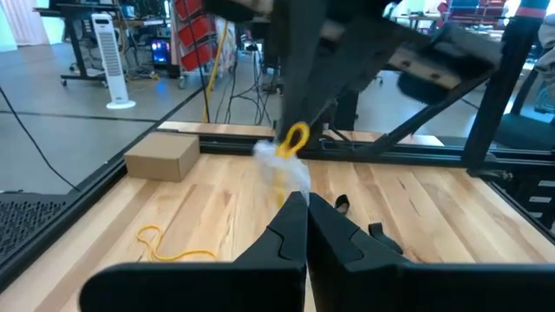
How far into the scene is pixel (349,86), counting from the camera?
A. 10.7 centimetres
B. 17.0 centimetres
B. 17.0 centimetres

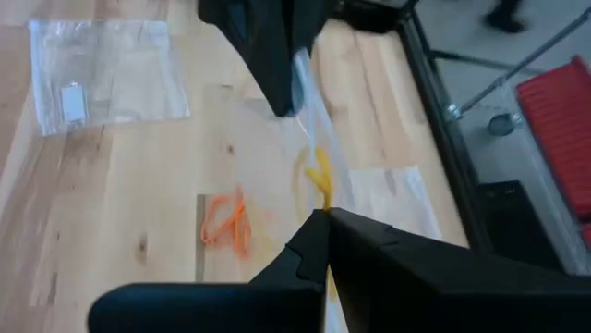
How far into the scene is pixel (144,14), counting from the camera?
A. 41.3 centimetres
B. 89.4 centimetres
A. 41.3 centimetres

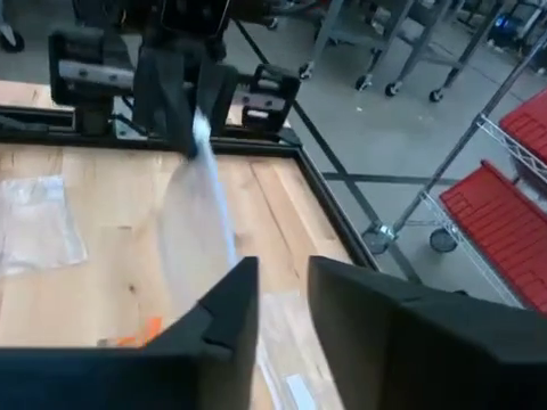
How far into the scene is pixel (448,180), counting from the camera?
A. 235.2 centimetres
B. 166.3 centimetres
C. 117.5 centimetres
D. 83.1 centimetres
A. 235.2 centimetres

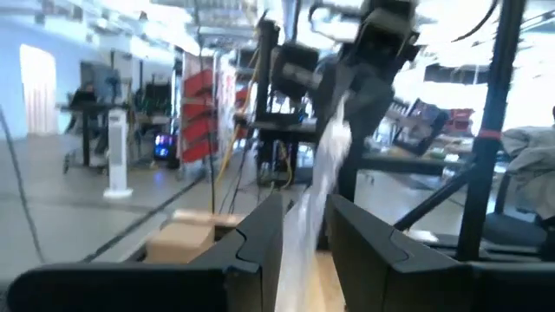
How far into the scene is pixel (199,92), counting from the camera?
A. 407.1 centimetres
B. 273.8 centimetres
A. 407.1 centimetres

